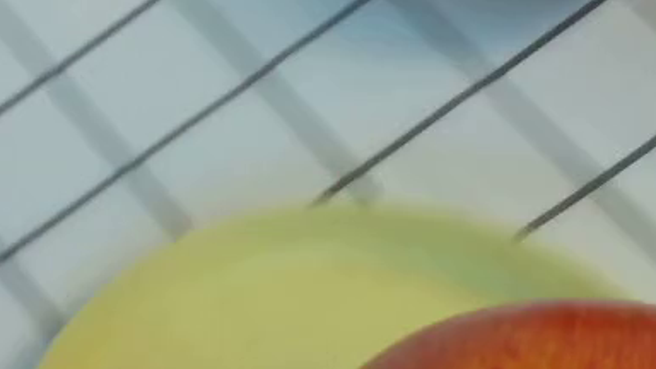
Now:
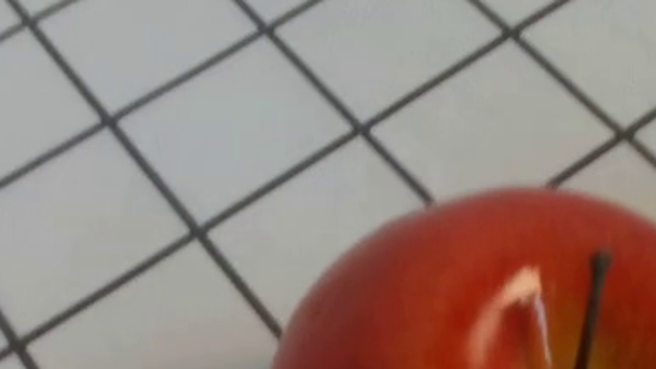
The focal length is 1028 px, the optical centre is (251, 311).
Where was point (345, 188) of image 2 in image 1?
out of view
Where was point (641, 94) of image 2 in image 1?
out of view
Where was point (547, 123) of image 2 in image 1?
out of view
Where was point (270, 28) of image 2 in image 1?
out of view
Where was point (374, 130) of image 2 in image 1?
out of view
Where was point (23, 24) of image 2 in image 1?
out of view
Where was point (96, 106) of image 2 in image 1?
out of view
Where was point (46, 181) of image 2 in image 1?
out of view
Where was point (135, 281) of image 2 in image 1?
out of view
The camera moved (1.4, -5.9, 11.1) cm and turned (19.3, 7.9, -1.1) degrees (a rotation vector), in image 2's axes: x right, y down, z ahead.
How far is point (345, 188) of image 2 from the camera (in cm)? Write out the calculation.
Same point in image 1: out of view, so can't triangulate
Depth ≈ 25.1 cm
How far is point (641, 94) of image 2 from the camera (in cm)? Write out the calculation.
Same point in image 1: out of view, so can't triangulate
Depth ≈ 25.8 cm
